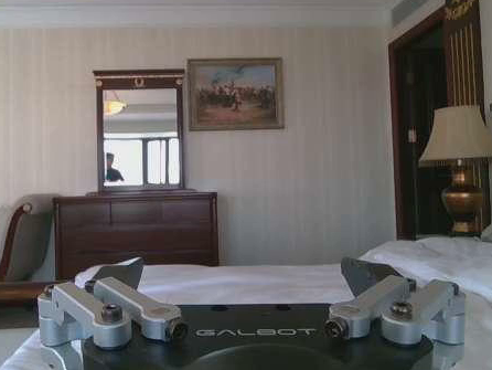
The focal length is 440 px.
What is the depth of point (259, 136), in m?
3.64
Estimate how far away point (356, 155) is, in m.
3.69
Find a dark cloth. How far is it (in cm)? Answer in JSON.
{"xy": [113, 175], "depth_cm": 348.7}
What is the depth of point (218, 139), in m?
3.61
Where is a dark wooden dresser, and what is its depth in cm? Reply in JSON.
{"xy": [159, 226], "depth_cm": 306.7}
